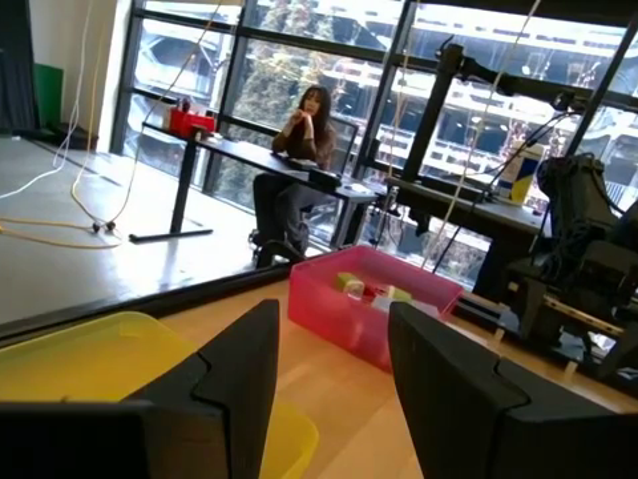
Depth-wise, of the yellow tray at pixel (x=91, y=366) and the point at (x=72, y=55), the nearer is the yellow tray at pixel (x=91, y=366).
The estimated distance from the point at (x=71, y=256) to the yellow tray at pixel (x=91, y=366) is 7.9 feet.
Between the point at (x=354, y=286) and the point at (x=136, y=20), the one closer to the camera is the point at (x=354, y=286).
The photo places the point at (x=487, y=209) at a depth of 3.8 feet.
Relative to the camera, the point at (x=71, y=256) sits at a depth of 7.8 feet.
Between the point at (x=384, y=426) and the point at (x=93, y=27), the greater distance from the camera belongs to the point at (x=93, y=27).
Measured point to point, the point at (x=136, y=20) and the point at (x=487, y=209) are 15.2 feet apart.
